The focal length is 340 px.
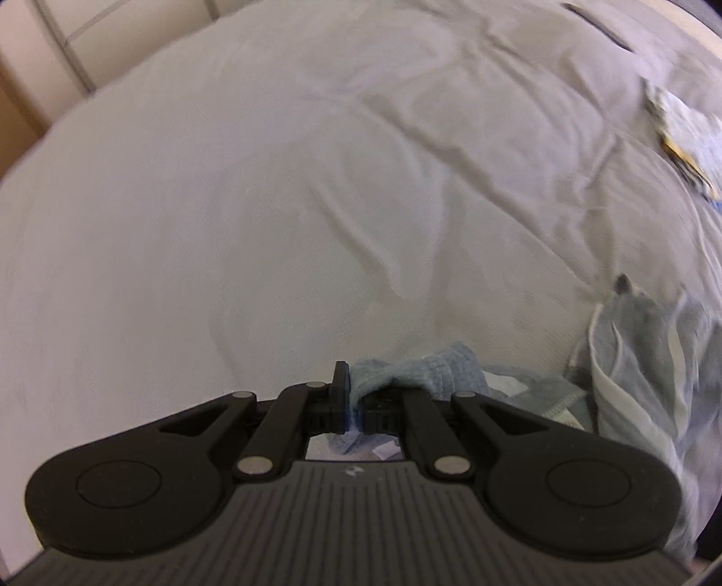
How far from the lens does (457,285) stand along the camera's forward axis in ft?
1.019

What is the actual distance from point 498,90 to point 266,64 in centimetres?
42.1

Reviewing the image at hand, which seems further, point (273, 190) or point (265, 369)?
point (273, 190)

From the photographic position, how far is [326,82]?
464mm

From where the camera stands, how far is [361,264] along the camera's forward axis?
32.9cm

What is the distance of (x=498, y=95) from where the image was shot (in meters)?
0.415

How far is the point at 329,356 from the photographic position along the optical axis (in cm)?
29.4

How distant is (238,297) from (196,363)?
3.14 inches

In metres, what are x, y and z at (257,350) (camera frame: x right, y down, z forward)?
(-0.092, 0.052, 0.302)

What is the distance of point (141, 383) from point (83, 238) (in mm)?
279

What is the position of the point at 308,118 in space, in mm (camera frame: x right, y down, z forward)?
(-67, -248, 428)

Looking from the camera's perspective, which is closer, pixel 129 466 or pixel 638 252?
pixel 129 466

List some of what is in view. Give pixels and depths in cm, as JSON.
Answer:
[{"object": "white bed", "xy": [271, 226], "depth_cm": 35.8}]

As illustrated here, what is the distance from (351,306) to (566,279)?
221 millimetres

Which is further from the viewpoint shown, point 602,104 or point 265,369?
point 602,104

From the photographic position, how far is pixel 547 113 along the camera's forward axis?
396 millimetres

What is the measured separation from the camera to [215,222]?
1.212ft

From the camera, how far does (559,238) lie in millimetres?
317
